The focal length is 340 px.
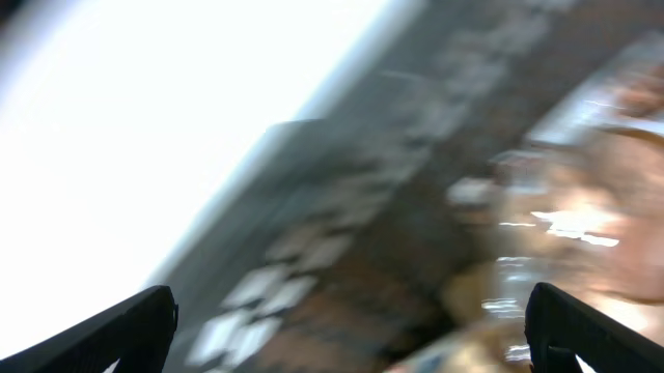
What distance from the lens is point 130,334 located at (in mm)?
73

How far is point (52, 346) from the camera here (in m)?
0.061

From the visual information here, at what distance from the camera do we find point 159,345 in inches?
3.29

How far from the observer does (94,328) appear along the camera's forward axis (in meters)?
0.067
